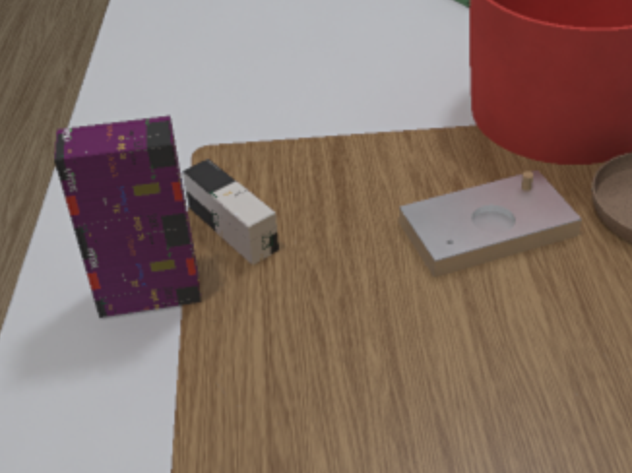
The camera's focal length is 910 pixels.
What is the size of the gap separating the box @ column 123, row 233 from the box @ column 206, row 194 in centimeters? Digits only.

3

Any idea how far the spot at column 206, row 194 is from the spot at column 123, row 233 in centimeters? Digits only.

9

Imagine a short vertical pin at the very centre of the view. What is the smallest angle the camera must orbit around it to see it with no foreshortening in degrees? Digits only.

42

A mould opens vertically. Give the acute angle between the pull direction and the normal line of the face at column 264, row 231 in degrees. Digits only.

89

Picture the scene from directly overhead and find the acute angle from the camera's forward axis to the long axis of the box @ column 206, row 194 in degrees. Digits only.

36

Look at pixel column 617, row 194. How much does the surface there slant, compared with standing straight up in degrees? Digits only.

90

